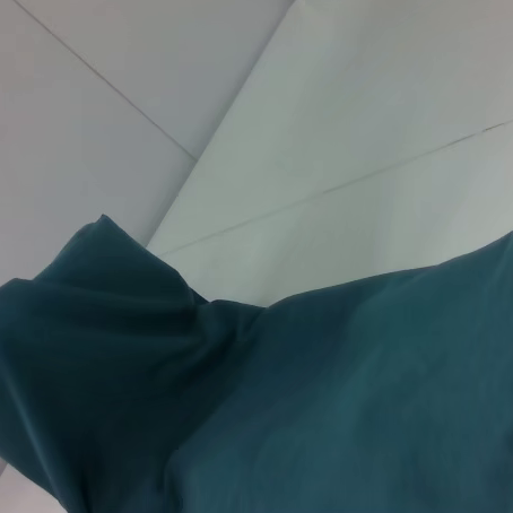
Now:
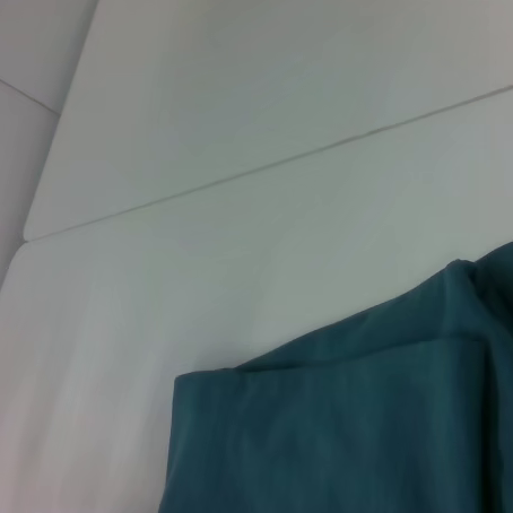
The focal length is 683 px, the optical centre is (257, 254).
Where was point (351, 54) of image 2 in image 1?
[474, 72]
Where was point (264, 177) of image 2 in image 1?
[371, 181]
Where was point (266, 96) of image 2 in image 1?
[385, 117]
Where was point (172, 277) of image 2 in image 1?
[266, 273]
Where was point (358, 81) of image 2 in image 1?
[477, 91]
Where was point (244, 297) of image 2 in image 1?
[331, 282]
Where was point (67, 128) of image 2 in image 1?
[201, 168]
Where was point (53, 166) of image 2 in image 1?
[182, 199]
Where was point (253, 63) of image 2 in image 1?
[379, 94]
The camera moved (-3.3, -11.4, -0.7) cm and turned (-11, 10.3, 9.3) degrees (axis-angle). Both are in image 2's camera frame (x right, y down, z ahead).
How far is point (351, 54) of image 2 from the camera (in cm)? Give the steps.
Match in image 1: (474, 72)
Lens distortion: small
With the camera's turn undone = (474, 72) rotated by (11, -10.3, -9.3) degrees = (312, -93)
Disparity in y = -93 - 54 = -147 px
Pixels from centre = -93 - 254 = -347 px
Depth = (focal length × move down - pixels from centre × move ahead) / disparity = (683 × (-11.4) - (-347) × (-0.7)) / (-147) = (-7786.2 - 242.9) / (-147) = -8029.1 / (-147) = 54.6 cm
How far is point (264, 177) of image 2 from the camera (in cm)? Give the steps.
Match in image 1: (371, 181)
Lens distortion: small
With the camera's turn undone = (371, 181) rotated by (11, -10.3, -9.3) degrees = (225, 38)
Disparity in y = 38 - 177 = -139 px
Pixels from centre = 38 - 254 = -216 px
Depth = (focal length × move down - pixels from centre × move ahead) / disparity = (683 × (-11.4) - (-216) × (-0.7)) / (-139) = (-7786.2 - 151.2) / (-139) = -7937.4 / (-139) = 57.1 cm
